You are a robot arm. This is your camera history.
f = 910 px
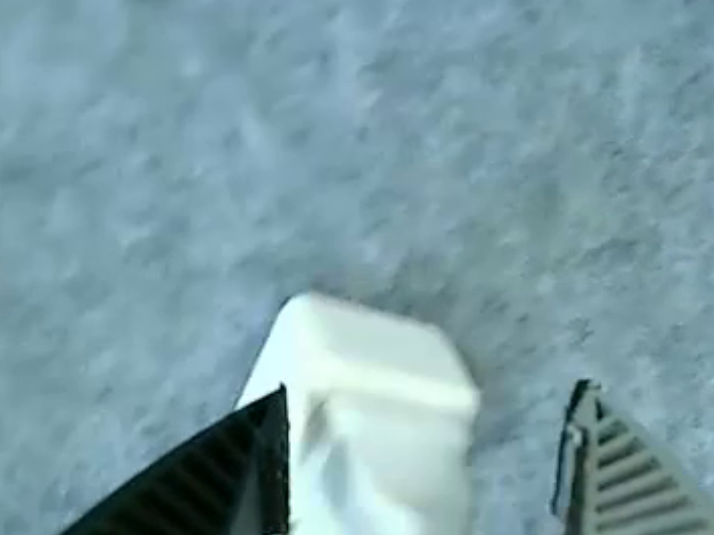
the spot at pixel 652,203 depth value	16.0 cm
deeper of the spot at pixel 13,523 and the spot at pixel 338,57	the spot at pixel 13,523
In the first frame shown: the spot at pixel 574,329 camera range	16.9 cm
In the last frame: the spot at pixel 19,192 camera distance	14.2 cm
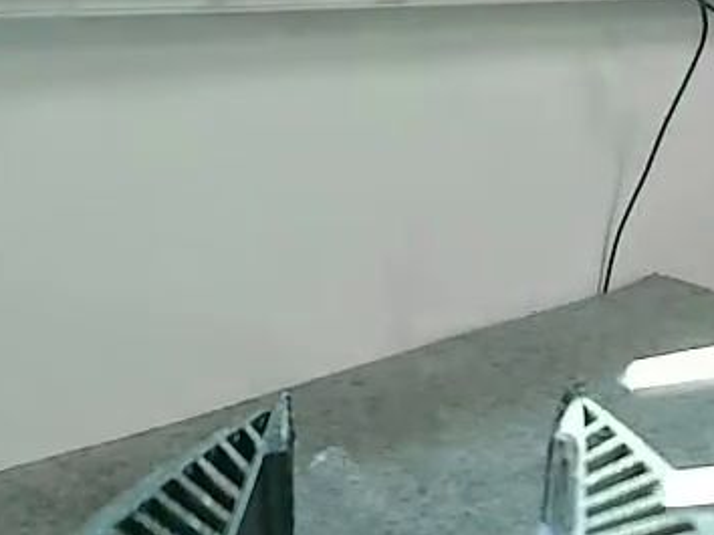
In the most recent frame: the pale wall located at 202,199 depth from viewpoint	54.2 cm
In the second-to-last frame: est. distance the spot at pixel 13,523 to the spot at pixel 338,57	10.4 cm
